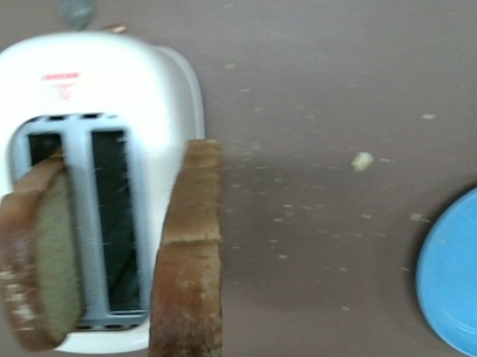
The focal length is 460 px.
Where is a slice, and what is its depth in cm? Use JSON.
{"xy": [39, 276], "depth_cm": 25.4}
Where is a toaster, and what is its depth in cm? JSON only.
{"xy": [111, 100], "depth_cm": 27.9}
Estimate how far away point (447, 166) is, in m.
0.442
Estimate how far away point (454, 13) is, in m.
0.411
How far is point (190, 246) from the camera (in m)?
0.128
